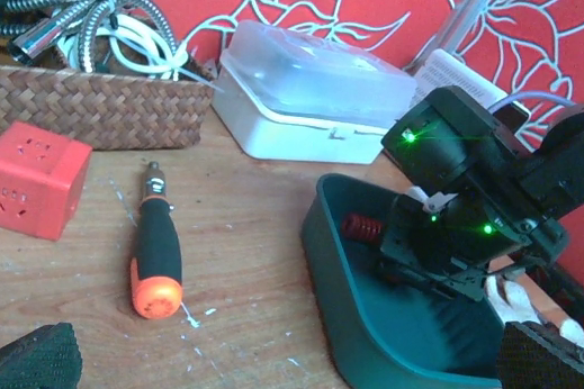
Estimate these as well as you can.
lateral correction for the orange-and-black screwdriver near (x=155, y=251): left
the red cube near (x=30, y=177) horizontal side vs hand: left
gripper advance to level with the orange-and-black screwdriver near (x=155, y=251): 20.1 cm
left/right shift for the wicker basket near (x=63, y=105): 19.4 cm left
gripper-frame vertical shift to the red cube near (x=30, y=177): 4.9 cm down
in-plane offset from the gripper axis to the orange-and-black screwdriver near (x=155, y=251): 9.8 cm left and 11.0 cm down
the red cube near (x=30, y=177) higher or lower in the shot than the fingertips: higher
